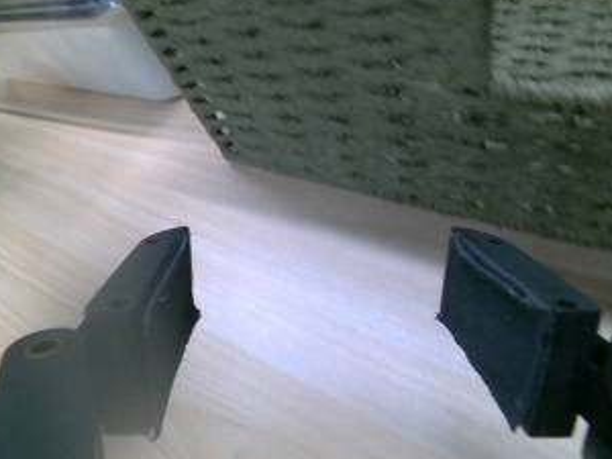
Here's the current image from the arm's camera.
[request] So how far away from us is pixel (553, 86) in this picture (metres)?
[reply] 0.125 metres
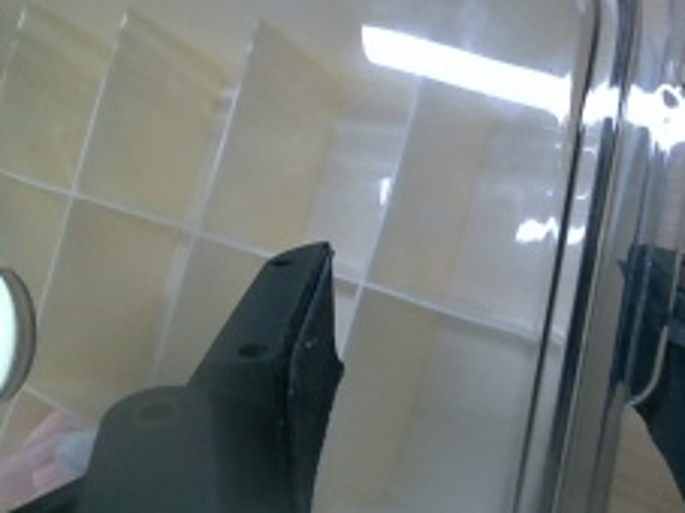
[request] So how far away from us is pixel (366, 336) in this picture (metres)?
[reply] 0.207 metres
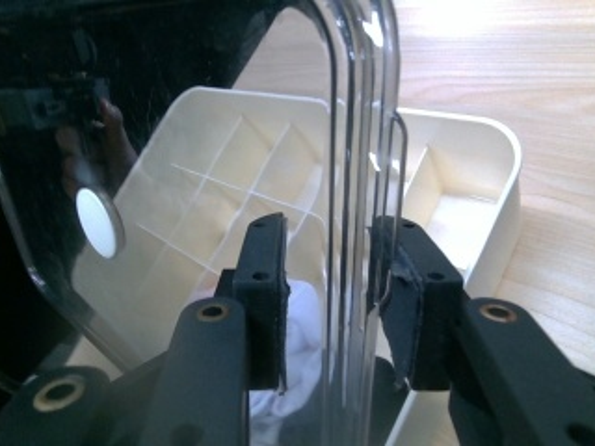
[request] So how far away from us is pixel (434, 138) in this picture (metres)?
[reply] 0.227 metres
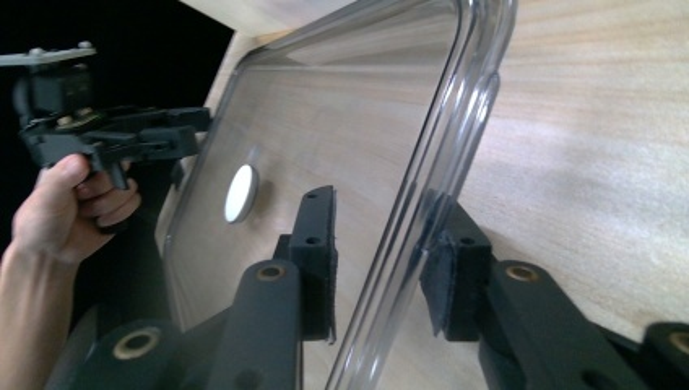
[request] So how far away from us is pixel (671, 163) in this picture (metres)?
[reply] 0.077 metres
